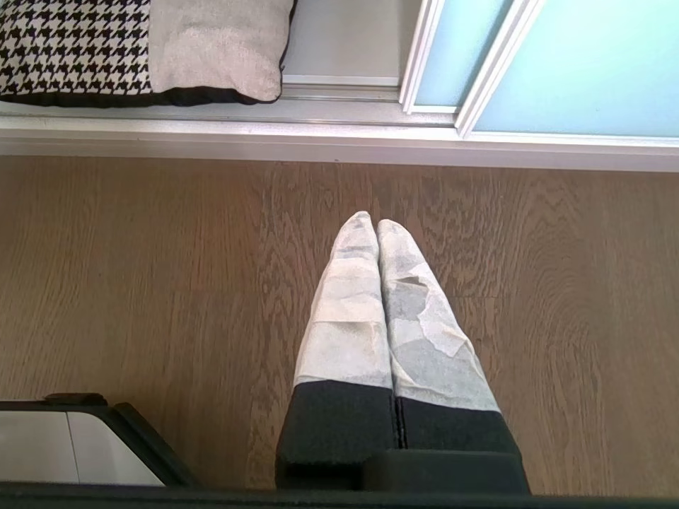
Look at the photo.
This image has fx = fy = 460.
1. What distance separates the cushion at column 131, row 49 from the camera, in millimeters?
618
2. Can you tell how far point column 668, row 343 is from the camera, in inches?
29.5
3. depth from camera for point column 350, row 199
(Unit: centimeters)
78.1
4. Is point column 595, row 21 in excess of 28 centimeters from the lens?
Yes.
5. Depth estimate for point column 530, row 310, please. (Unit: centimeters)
74.6
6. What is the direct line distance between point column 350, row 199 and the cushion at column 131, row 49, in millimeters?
393
